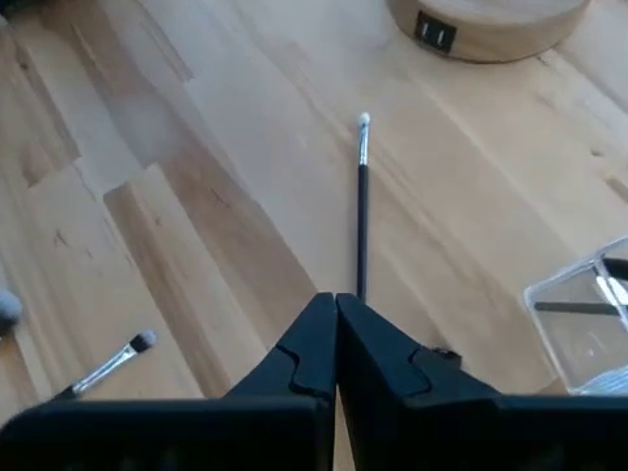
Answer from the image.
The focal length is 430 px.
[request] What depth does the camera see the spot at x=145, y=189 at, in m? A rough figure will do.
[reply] It's about 0.29 metres away.
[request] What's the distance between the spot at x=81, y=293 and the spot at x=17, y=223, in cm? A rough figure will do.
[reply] The distance is about 8 centimetres.
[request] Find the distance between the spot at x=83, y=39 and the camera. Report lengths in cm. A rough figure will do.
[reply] Roughly 33 centimetres.
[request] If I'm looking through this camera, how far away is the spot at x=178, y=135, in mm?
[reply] 297 millimetres from the camera.
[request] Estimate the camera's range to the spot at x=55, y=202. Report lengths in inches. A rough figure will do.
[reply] It's roughly 11 inches from the lens.
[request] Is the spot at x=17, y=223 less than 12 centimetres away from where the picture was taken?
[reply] No.
